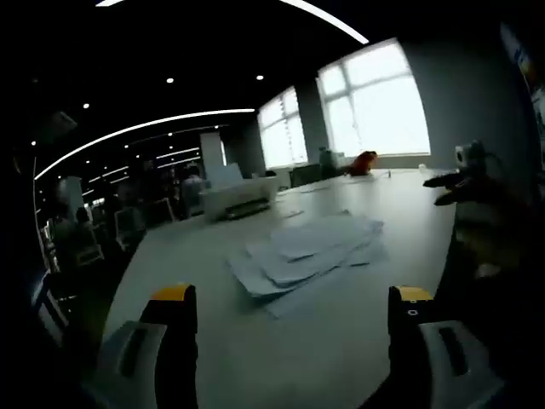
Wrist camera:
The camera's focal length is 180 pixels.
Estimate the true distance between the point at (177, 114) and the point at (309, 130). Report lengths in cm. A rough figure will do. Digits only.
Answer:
304
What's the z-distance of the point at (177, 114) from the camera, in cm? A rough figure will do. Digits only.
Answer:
317
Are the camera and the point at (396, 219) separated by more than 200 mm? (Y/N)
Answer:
Y.
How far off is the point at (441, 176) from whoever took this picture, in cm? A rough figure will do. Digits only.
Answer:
35
